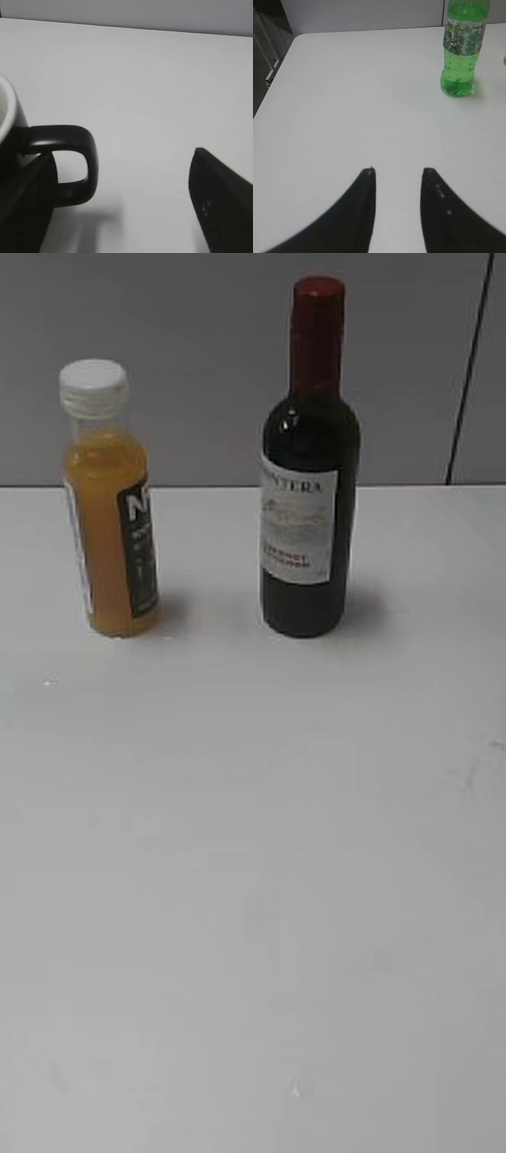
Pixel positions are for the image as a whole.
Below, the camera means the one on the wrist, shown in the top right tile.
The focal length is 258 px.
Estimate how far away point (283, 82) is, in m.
0.51
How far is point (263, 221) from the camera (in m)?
0.33
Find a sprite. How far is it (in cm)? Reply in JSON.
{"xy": [460, 52], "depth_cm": 40.5}
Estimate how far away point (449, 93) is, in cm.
47.1
